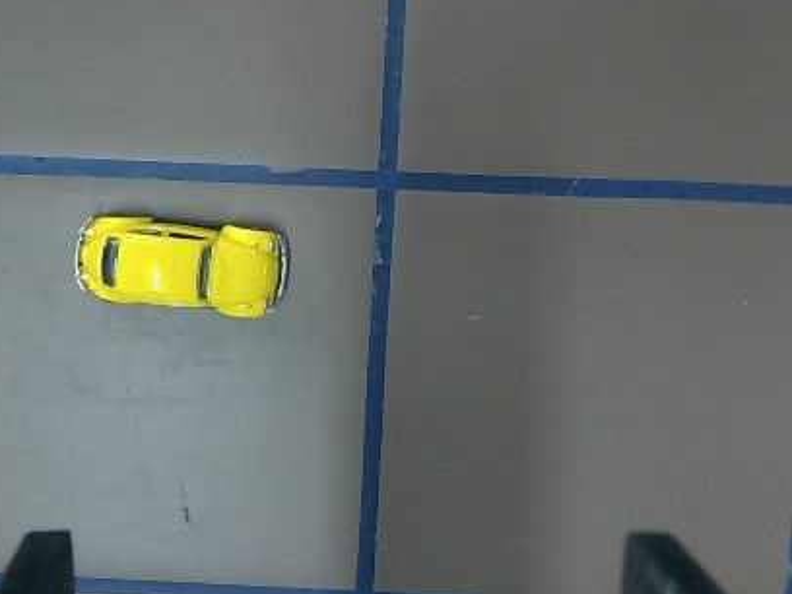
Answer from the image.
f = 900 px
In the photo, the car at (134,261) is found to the left of the gripper.
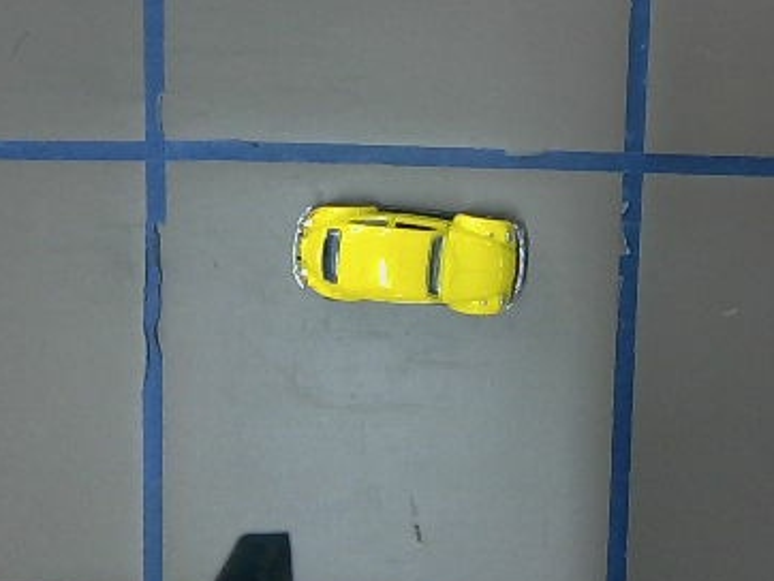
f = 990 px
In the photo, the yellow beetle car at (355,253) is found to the left of the gripper.
